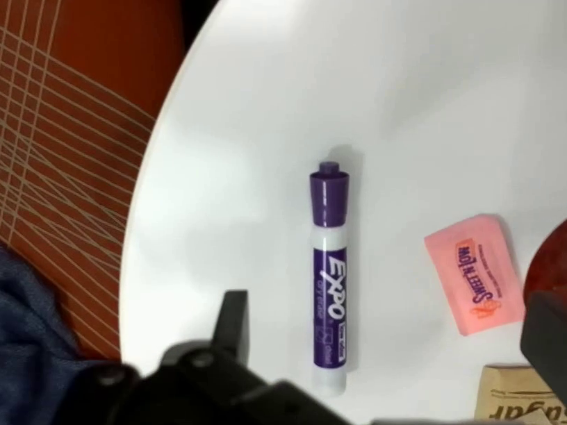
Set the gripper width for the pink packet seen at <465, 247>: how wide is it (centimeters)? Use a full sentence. The pink packet seen at <465, 247> has a width of 3.5 cm.
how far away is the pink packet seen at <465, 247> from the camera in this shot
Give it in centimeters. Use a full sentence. The camera depth at the pink packet seen at <465, 247> is 25.0 cm.
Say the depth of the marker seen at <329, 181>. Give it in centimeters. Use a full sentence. The camera sees the marker seen at <329, 181> at a depth of 22.3 cm.
